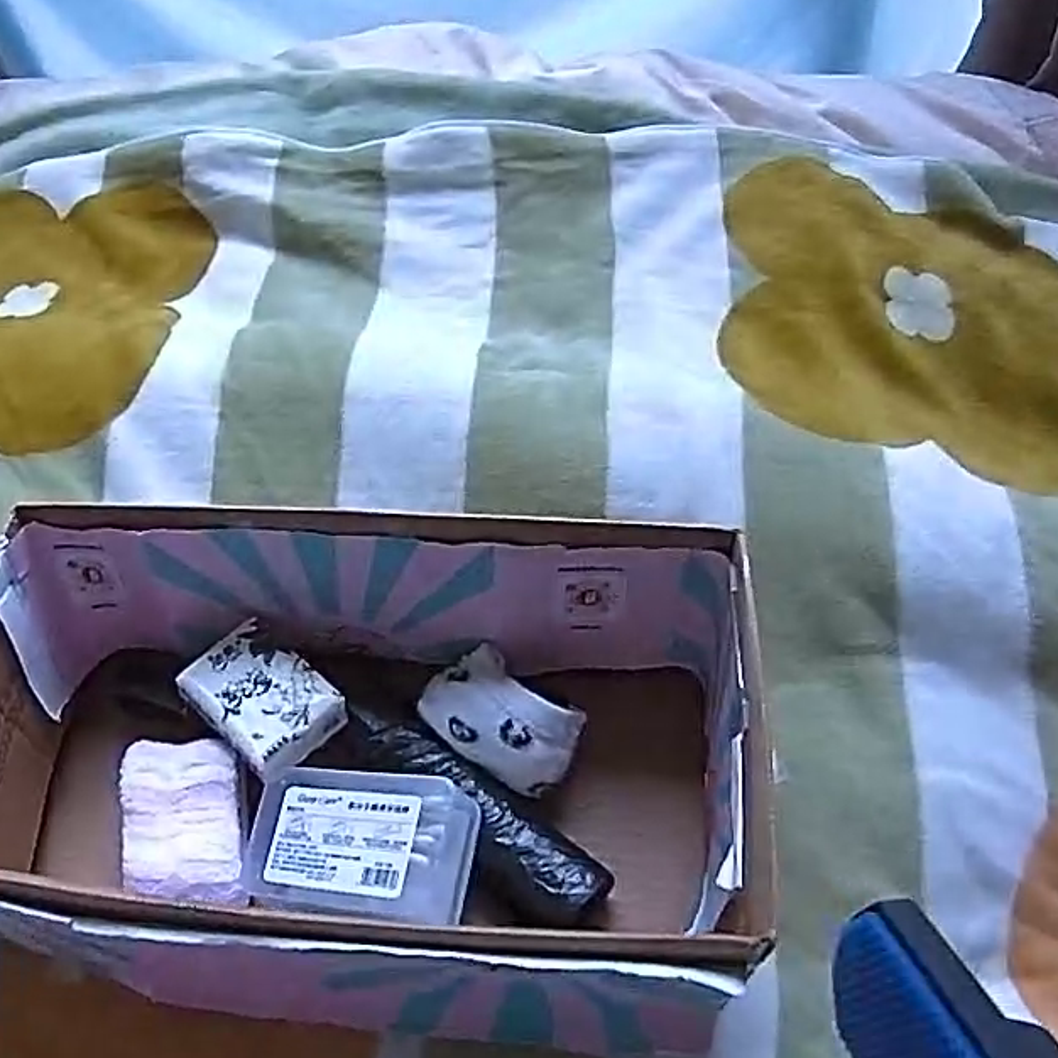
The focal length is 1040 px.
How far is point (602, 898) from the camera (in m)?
0.392
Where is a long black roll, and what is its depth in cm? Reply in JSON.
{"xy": [519, 835], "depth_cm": 40.1}
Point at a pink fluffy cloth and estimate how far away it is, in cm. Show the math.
Location: (181, 818)
Opposite edges: (120, 826), (242, 822)
Apparent span = √((242 - 120)² + (826 - 822)²) = 122 px
Real span ≈ 5.1 cm
Depth = focal length · real span / apparent span = 1040 · 5.1 / 122 = 43.5 cm
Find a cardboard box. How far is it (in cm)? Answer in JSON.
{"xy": [333, 987], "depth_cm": 35.2}
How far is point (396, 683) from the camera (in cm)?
46.6
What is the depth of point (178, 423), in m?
0.555
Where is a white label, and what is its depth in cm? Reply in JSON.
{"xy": [367, 844], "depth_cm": 38.9}
